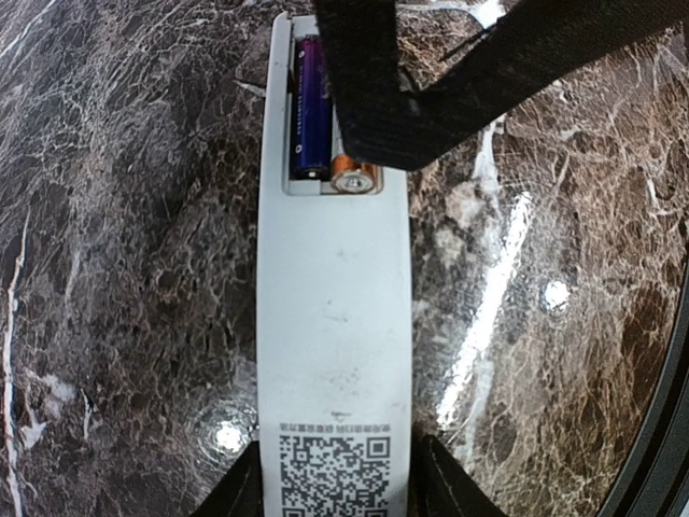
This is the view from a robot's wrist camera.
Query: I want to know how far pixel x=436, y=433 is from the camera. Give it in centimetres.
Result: Around 9.6 cm
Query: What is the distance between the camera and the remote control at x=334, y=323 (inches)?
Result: Around 3.1 in
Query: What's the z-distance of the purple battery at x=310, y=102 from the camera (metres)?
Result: Around 0.088 m
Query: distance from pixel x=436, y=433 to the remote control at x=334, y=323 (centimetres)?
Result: Around 4.9 cm
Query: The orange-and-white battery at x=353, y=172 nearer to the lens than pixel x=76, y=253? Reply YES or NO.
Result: YES
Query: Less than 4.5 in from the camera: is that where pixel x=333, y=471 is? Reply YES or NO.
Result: YES
